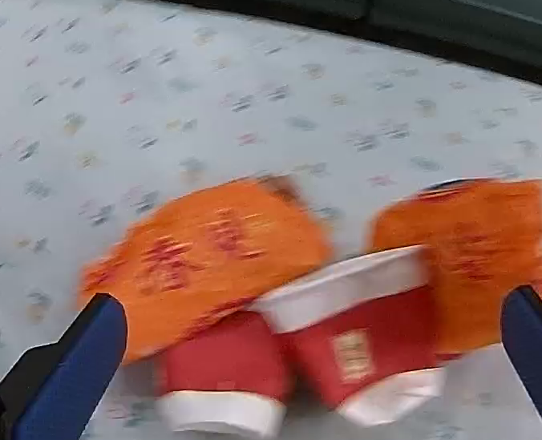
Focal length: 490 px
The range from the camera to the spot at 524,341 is 101 millimeters.
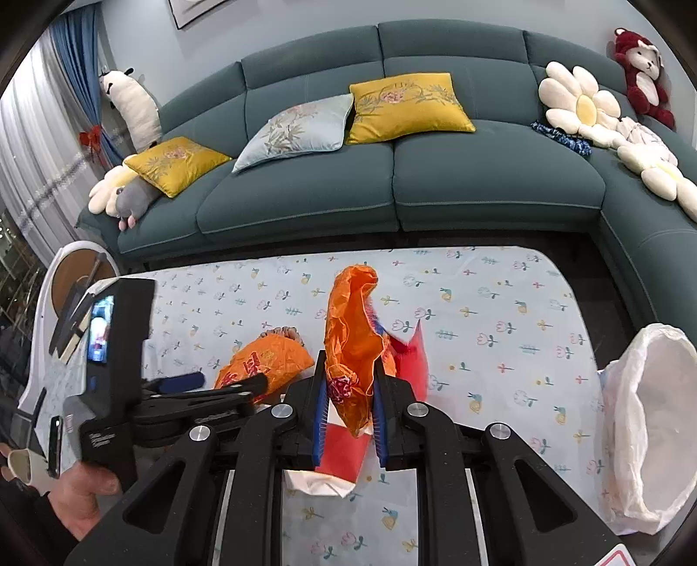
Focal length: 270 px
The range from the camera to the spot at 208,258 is 1011 millimeters.
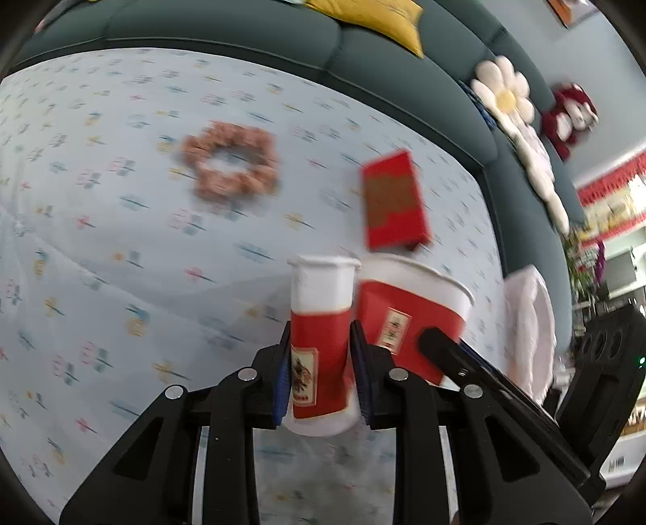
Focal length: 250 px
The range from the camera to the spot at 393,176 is 208 millimeters.
